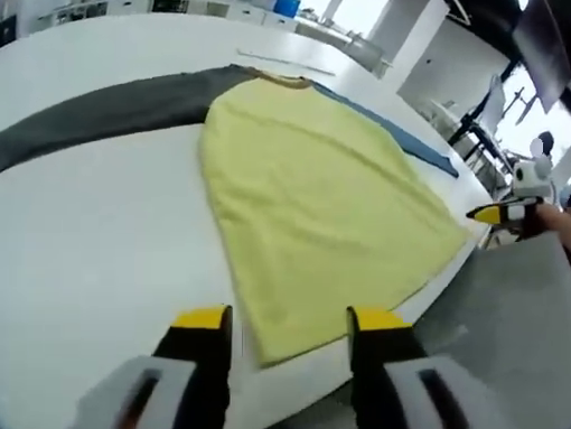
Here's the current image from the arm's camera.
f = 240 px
Please report how much more distance separates the camera from the spot at 235,122 than from the spot at 258,318.
[A] 69mm
[B] 43mm
[C] 110mm
[D] 175mm
C

Tell me the distance between the camera and the spot at 366,104.
[A] 521mm
[B] 283mm
A

how far away is the spot at 364,214 from the camera in this shot
[A] 507mm
[B] 246mm
[C] 1046mm
[D] 119mm
B

depth of the spot at 400,86
[A] 8185mm
[B] 3996mm
B

Need to know the nearer one: the spot at 125,352 or the spot at 153,129.
[A] the spot at 153,129
[B] the spot at 125,352
B

